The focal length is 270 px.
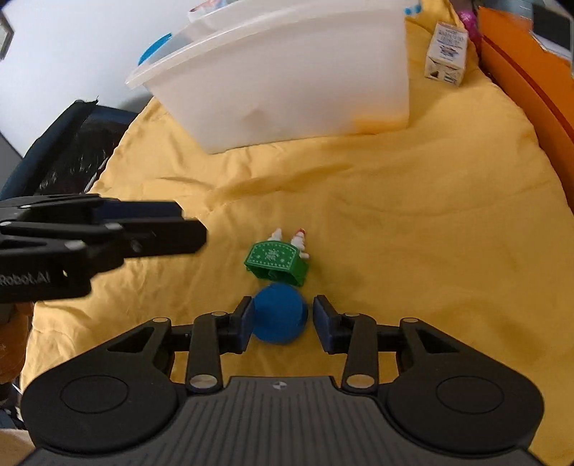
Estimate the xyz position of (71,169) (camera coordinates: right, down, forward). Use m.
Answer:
(-0.820, -0.280, 0.758)

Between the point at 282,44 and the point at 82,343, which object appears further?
the point at 82,343

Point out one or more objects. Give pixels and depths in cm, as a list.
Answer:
- small green toy (276, 263): 16.9 cm
- yellow cloth (394, 214): 17.4 cm
- small carton (447, 53): 22.3 cm

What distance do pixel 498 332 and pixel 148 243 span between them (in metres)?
0.191

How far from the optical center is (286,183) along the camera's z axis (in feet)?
0.732

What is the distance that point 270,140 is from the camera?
10.72 inches

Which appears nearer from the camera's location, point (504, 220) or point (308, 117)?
point (504, 220)

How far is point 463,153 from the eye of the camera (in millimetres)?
174

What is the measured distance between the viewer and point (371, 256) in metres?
0.165

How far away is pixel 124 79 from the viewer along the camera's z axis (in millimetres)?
768

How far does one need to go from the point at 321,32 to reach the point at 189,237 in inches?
6.54

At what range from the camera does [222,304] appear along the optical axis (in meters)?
0.190

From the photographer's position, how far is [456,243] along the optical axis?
14.6cm

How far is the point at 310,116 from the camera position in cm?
23.2

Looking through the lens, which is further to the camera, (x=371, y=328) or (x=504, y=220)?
(x=504, y=220)

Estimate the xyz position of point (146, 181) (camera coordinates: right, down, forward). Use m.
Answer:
(-0.184, -0.081, 0.317)

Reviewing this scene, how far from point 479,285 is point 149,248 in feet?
0.597

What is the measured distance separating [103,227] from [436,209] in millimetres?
195
